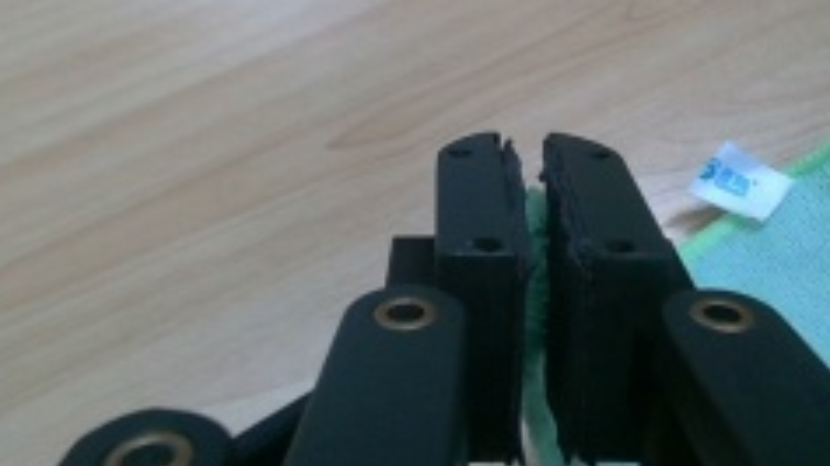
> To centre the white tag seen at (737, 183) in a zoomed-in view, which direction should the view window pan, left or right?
right
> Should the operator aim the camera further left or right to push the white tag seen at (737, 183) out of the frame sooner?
left
